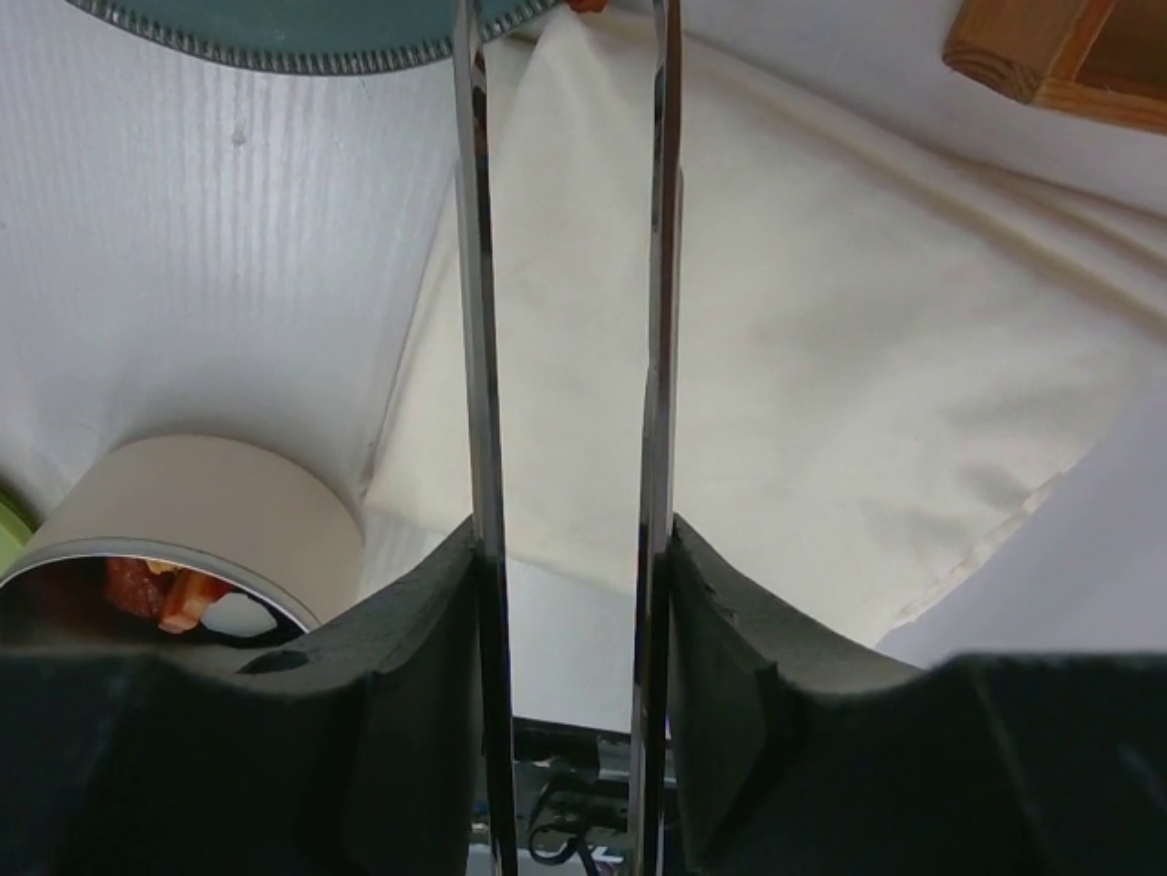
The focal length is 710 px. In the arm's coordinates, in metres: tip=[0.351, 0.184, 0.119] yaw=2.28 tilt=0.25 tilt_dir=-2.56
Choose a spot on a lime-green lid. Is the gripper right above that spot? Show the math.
Lime-green lid: pixel (13, 530)
Where the gripper would land: (566, 316)
Gap right in the image ≈ -0.220 m
Gap up in the image ≈ -0.095 m
Image right, in the arm's axes = (cos(yaw), sin(yaw)) = (cos(2.28), sin(2.28)) = (-0.651, 0.759)
Image up, in the arm's axes = (-sin(yaw), cos(yaw)) = (-0.759, -0.651)
Move = gap right * image right + gap up * image up = -0.220 * (-0.651, 0.759) + (-0.095) * (-0.759, -0.651) = (0.215, -0.105) m
New position = tip + move = (0.351, 0.184) + (0.215, -0.105) = (0.566, 0.079) m
Distance to move = sqrt(0.215^2 + (-0.105)^2) = 0.239 m
Lined up (within 0.02 m)? 0.239 >= 0.02, so no
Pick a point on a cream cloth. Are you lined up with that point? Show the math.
Cream cloth: pixel (914, 342)
Where the gripper would land: (566, 316)
Gap right in the image ≈ 0.110 m
Gap up in the image ≈ -0.006 m
Image right, in the arm's axes = (cos(yaw), sin(yaw)) = (cos(2.28), sin(2.28)) = (-0.651, 0.759)
Image up, in the arm's axes = (-sin(yaw), cos(yaw)) = (-0.759, -0.651)
Move = gap right * image right + gap up * image up = 0.110 * (-0.651, 0.759) + (-0.006) * (-0.759, -0.651) = (-0.067, 0.087) m
New position = tip + move = (0.351, 0.184) + (-0.067, 0.087) = (0.284, 0.271) m
Distance to move = sqrt((-0.067)^2 + 0.087^2) = 0.110 m
Lined up (within 0.02 m)? 0.110 >= 0.02, so no
